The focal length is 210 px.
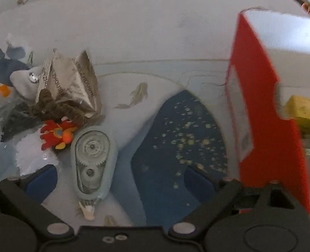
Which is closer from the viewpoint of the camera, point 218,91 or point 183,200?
point 183,200

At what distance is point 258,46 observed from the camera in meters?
0.15

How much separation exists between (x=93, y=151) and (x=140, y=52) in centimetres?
16.6

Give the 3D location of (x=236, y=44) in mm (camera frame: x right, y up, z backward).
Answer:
(85, 81, -194)

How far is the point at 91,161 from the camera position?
0.20 m

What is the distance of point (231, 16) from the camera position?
339mm

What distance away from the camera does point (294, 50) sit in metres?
0.20

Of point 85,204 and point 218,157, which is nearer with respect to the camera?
point 85,204

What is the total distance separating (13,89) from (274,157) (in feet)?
1.03

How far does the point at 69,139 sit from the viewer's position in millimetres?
216

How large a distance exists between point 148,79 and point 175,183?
0.14 meters

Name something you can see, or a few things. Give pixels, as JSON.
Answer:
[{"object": "yellow carton", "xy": [309, 108]}]

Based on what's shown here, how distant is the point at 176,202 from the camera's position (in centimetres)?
19.2

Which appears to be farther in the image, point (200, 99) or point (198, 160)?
point (200, 99)

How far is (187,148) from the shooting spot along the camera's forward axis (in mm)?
220

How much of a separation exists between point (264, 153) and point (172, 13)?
1.013ft

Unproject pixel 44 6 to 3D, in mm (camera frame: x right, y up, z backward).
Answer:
(-272, 307, -425)

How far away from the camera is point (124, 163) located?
215 mm
